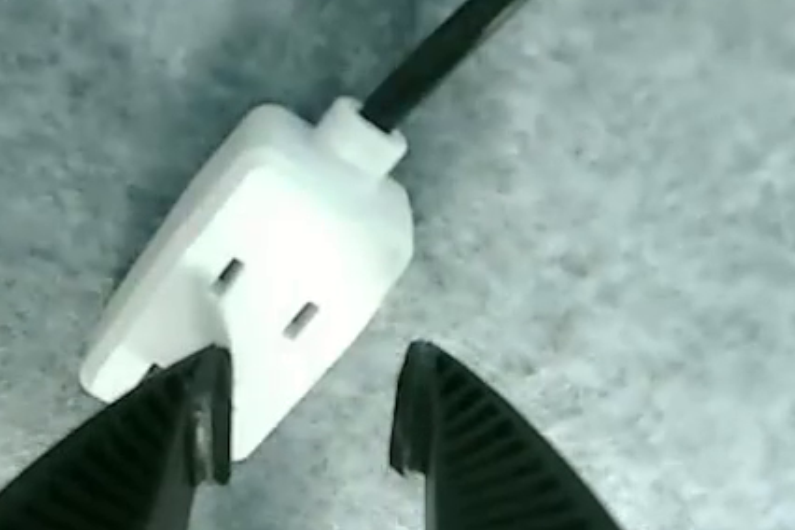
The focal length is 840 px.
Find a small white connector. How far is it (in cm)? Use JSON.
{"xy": [278, 254], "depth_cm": 12.0}
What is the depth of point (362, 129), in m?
0.11
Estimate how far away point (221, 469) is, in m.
0.12
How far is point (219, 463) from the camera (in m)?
0.11
